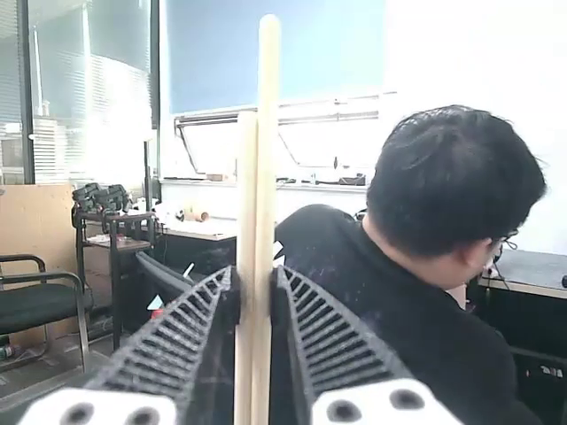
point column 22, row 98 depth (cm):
249.1
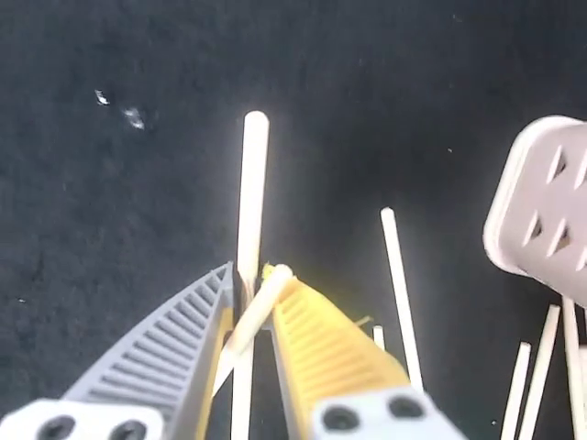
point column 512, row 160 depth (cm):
17.6
